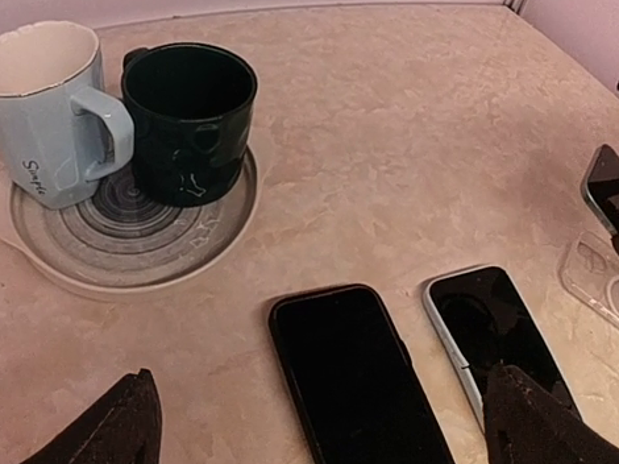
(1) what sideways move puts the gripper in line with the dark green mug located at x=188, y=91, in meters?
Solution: Roughly 0.093 meters left.
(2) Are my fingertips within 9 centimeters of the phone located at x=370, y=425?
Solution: nope
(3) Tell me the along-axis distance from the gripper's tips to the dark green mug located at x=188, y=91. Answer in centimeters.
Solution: Around 26.2 centimeters forward.
